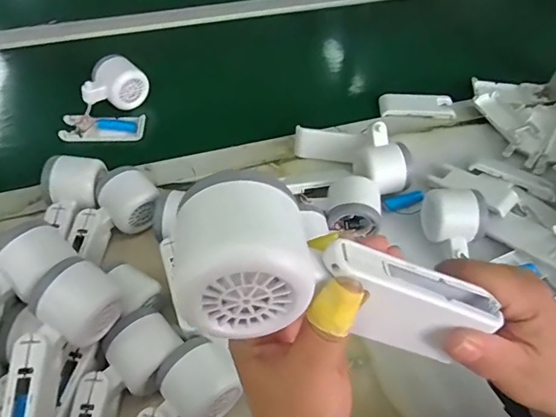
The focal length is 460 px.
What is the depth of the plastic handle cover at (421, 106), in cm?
66.0
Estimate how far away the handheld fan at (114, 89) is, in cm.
61.6
